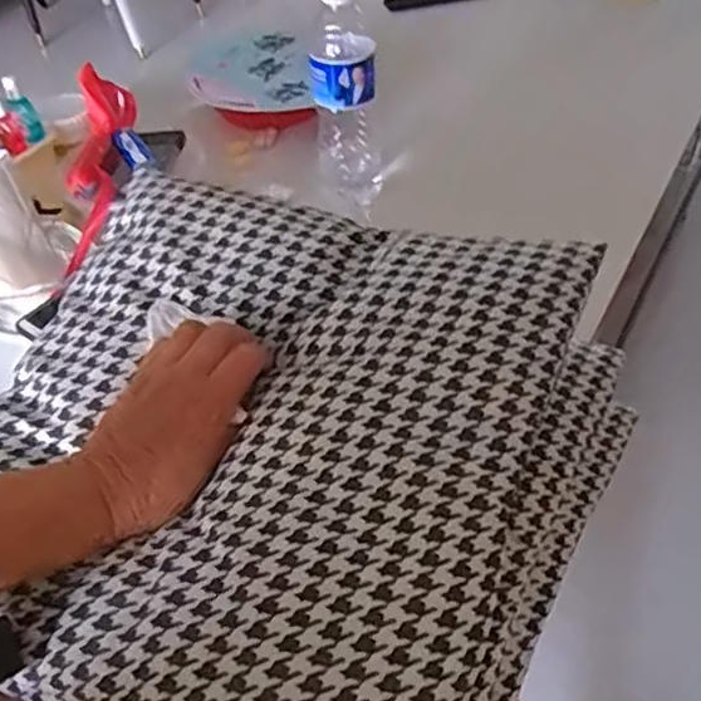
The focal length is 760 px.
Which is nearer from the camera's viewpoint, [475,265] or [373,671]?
[373,671]

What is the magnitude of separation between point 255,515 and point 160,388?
10.3 centimetres

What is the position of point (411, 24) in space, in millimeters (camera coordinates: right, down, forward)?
(98, -526, 1218)

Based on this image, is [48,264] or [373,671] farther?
[48,264]

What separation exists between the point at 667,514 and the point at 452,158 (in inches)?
27.92

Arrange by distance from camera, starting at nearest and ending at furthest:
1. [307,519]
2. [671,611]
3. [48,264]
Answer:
1. [307,519]
2. [48,264]
3. [671,611]

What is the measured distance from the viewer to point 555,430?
1.536 ft

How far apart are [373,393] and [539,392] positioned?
93 mm

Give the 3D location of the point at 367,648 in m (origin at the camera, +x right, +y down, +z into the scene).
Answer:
(0.008, 0.137, 0.348)

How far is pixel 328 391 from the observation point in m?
0.433

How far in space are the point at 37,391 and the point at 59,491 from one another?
121 millimetres

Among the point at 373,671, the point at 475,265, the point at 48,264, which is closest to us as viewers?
the point at 373,671

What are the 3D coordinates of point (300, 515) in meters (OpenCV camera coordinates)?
(-0.025, 0.085, 0.389)

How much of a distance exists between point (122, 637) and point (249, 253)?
0.810 feet

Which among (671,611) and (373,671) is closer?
(373,671)

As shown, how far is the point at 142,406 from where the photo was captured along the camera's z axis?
0.447 m

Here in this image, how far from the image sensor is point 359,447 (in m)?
0.405

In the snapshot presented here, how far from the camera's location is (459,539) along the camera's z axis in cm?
37.1

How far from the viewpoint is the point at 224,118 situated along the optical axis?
3.059 feet

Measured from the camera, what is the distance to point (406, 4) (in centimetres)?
120.5

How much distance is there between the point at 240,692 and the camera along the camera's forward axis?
34.4 cm

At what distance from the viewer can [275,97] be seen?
0.899m

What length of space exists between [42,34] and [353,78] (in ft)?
6.909
